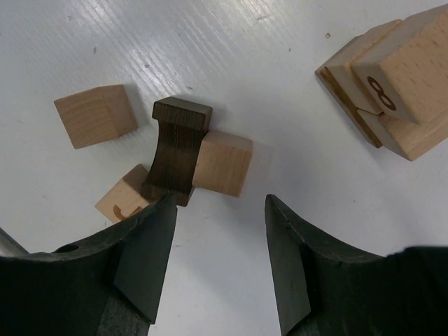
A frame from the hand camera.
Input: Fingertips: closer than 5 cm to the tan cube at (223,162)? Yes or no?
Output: Yes.
